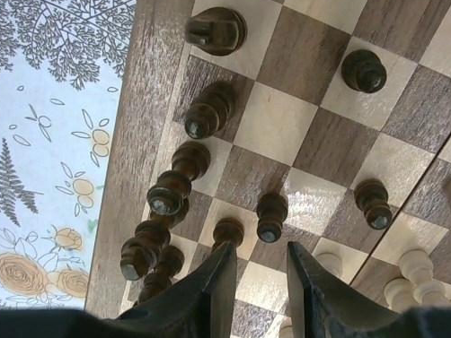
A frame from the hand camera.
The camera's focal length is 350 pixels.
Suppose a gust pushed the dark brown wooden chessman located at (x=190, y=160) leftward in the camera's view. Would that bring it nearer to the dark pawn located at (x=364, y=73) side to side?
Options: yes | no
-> no
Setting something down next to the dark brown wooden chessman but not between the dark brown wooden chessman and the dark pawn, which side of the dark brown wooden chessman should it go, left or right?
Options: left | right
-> left
